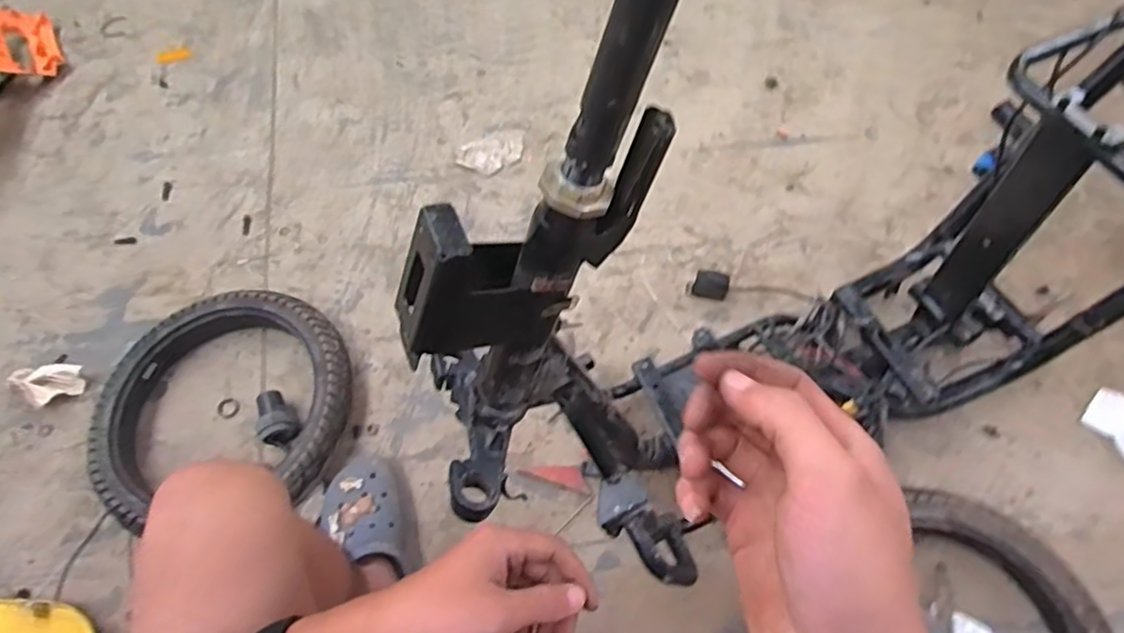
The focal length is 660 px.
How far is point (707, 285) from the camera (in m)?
0.977
